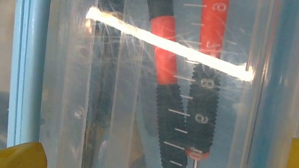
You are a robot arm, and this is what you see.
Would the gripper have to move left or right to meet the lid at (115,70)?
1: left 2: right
1
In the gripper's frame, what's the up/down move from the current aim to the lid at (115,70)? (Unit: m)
0.016 metres up
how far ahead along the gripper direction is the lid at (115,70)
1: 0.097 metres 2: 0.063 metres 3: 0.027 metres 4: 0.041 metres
4
